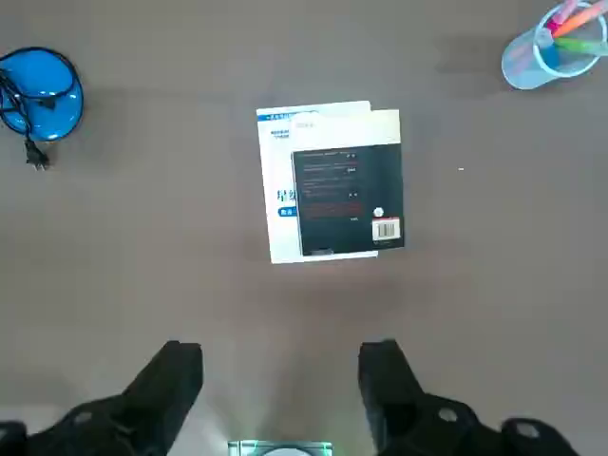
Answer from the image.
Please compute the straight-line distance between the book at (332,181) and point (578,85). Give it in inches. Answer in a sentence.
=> The book at (332,181) and point (578,85) are 16.4 inches apart.
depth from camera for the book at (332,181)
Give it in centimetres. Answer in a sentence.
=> The camera is separated from the book at (332,181) by 55.0 centimetres.
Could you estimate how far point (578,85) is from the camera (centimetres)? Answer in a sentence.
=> Point (578,85) has a depth from the camera of 57.0 centimetres.
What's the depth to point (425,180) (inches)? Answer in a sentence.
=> Point (425,180) sits 23.7 inches from the camera.
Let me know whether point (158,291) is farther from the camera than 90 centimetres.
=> No.
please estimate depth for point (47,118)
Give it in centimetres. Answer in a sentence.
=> From where the picture was taken, point (47,118) is about 58.4 centimetres away.
